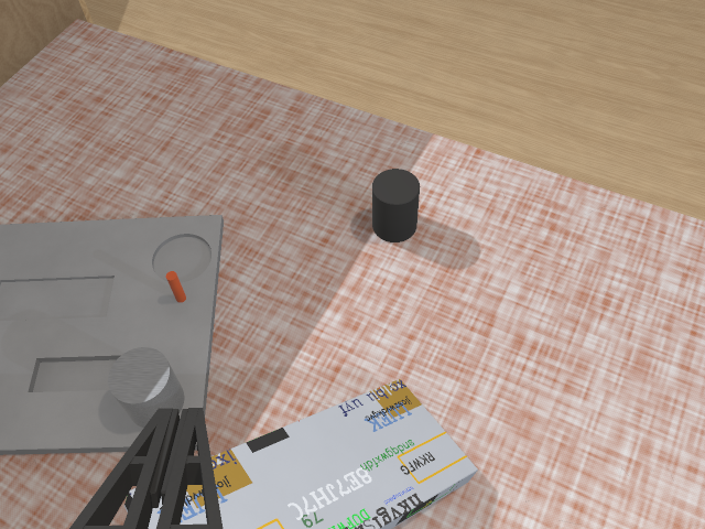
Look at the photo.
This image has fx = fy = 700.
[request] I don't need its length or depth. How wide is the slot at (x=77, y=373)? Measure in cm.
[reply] 2.9 centimetres.
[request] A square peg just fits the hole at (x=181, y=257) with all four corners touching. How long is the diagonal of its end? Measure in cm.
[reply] 5.1 centimetres.
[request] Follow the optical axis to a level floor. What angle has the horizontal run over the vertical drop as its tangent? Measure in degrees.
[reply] 35 degrees.
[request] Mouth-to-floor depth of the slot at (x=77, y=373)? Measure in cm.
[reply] 0.7 centimetres.
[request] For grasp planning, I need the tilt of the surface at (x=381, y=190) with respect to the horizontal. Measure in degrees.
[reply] 1 degree.
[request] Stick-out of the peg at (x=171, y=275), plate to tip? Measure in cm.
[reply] 3.3 centimetres.
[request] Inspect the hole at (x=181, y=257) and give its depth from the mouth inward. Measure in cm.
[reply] 0.5 centimetres.
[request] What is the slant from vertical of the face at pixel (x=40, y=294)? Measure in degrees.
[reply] 90 degrees.
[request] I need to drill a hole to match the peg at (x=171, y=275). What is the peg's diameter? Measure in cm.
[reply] 0.9 centimetres.
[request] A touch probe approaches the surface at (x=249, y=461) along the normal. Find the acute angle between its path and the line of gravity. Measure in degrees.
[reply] 28 degrees.
